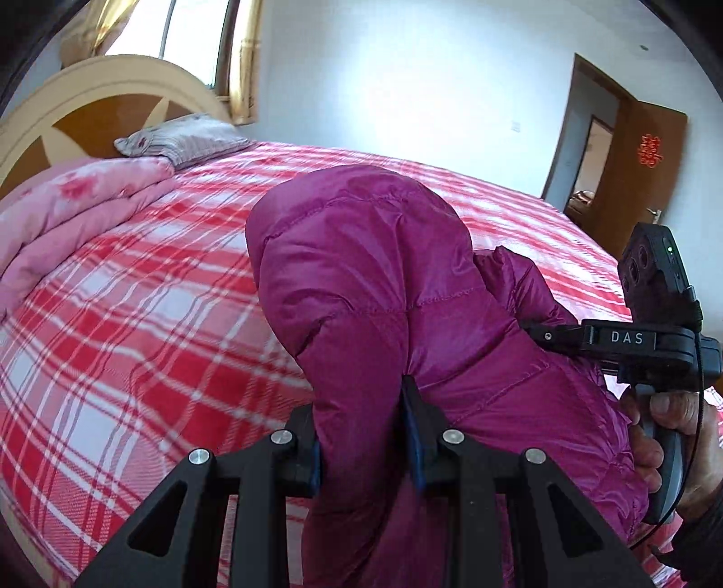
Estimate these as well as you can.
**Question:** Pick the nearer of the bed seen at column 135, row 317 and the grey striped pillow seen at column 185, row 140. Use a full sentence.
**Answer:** Of the bed seen at column 135, row 317 and the grey striped pillow seen at column 185, row 140, the one in front from the camera's view is the bed.

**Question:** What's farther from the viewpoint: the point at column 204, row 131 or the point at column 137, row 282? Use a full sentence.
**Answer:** Comparing the point at column 137, row 282 and the point at column 204, row 131, the more distant object is the point at column 204, row 131.

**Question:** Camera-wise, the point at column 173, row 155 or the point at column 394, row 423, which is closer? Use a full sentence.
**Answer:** Comparing how far the point at column 173, row 155 and the point at column 394, row 423 are from the camera, the nearer is the point at column 394, row 423.

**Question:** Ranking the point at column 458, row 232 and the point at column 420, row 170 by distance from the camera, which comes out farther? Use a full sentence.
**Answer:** Of the pair the point at column 458, row 232 and the point at column 420, row 170, the one farther out is the point at column 420, row 170.

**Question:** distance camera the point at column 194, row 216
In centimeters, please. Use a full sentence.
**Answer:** From the viewpoint of this photo, the point at column 194, row 216 is 38.7 centimetres away.

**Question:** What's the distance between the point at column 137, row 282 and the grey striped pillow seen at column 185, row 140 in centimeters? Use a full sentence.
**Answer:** distance from the point at column 137, row 282 to the grey striped pillow seen at column 185, row 140 is roughly 76.7 centimetres

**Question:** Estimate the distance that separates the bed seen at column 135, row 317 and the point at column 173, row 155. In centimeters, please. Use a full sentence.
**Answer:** A string stretched from the bed seen at column 135, row 317 to the point at column 173, row 155 would measure 73.9 centimetres.

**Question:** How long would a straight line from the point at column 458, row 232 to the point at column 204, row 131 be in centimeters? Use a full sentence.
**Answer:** The estimated distance from the point at column 204, row 131 to the point at column 458, row 232 is 108.9 centimetres.

